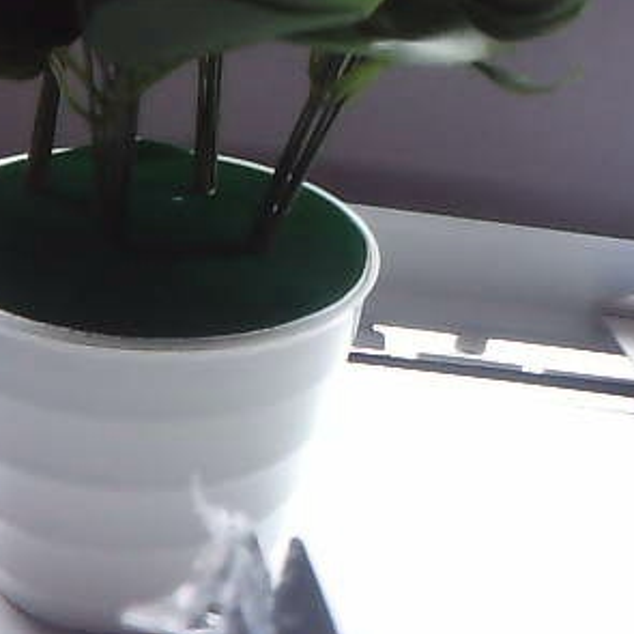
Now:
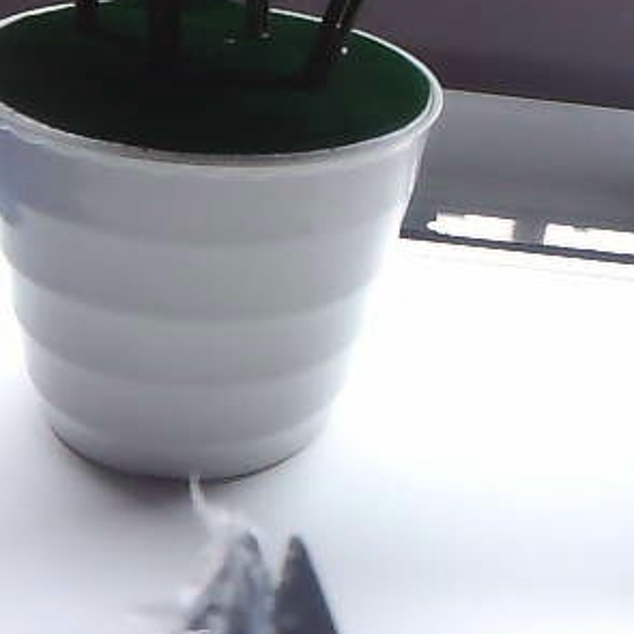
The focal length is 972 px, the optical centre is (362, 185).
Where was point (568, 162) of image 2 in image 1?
[507, 279]
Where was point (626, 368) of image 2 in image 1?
[557, 502]
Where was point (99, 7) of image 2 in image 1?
[52, 162]
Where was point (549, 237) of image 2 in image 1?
[489, 352]
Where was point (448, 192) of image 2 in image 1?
[395, 309]
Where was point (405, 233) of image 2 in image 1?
[351, 357]
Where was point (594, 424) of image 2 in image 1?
[525, 565]
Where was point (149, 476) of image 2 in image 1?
[86, 632]
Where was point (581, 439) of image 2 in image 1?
[512, 582]
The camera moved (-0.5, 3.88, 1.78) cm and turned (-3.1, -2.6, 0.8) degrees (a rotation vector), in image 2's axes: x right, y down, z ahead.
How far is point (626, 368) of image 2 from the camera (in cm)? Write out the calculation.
In image 1: (557, 502)
Lens distortion: small
Without the rotation = (557, 502) rotated by (3.1, 2.6, -0.8) degrees = (604, 445)
Shift in y = 445 - 368 = 77 px
Pixels from centre = 445 - 185 = 260 px
Depth = (focal length * move down - pixels from centre * move ahead) / shift = (972 * 3.88 - 260 * 1.78) / 77 = (3771.36 - 462.8) / 77 = 3308.56 / 77 = 43.0 cm
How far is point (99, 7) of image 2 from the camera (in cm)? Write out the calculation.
In image 1: (52, 162)
Lens distortion: small
Without the rotation = (52, 162) rotated by (3.1, 2.6, -0.8) degrees = (99, 114)
Shift in y = 114 - 7 = 107 px
Pixels from centre = 114 - 185 = -71 px
Depth = (focal length * move down - pixels from centre * move ahead) / shift = (972 * 3.88 - (-71) * 1.78) / 107 = (3771.36 - (-126.38)) / 107 = 3897.74 / 107 = 36.4 cm
